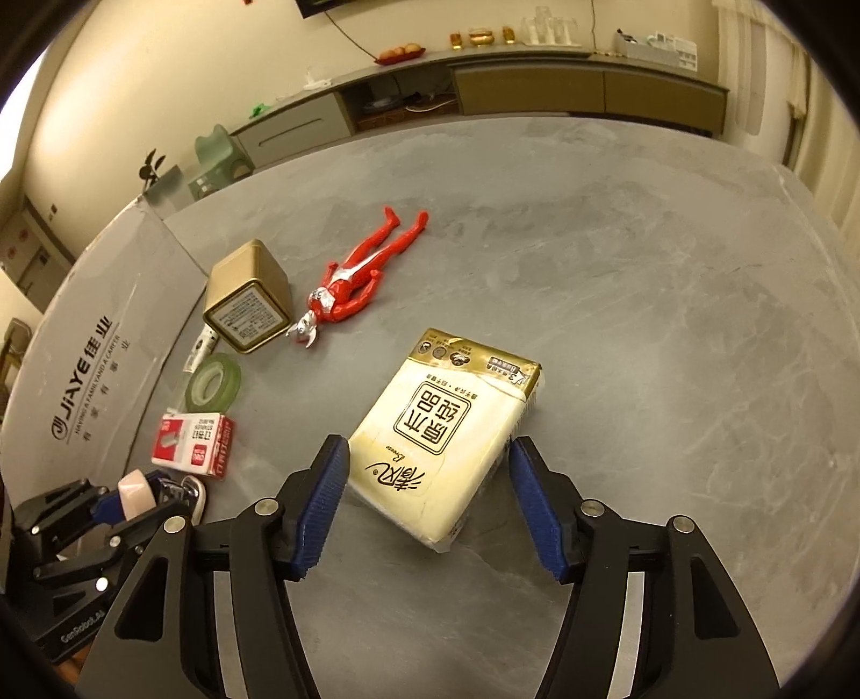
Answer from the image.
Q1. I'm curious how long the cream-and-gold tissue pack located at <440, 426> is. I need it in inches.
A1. roughly 2.8 inches

